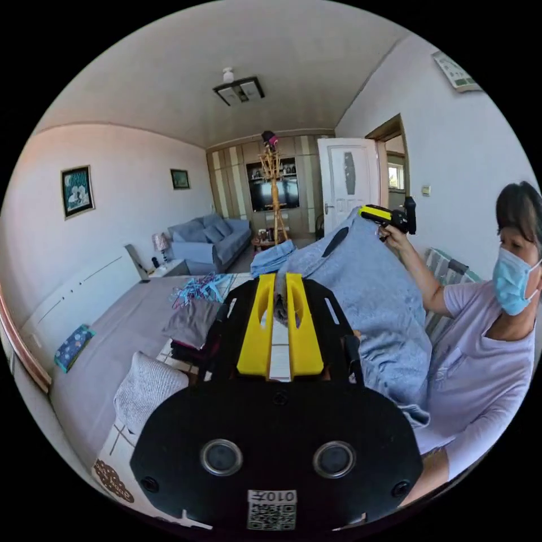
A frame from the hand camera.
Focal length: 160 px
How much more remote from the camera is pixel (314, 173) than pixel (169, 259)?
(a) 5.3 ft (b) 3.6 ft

b

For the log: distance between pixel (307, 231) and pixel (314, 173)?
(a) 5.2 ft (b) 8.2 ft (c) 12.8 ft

a

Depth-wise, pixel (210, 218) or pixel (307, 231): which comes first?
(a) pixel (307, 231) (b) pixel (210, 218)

b

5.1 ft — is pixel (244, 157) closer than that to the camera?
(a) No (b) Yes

a

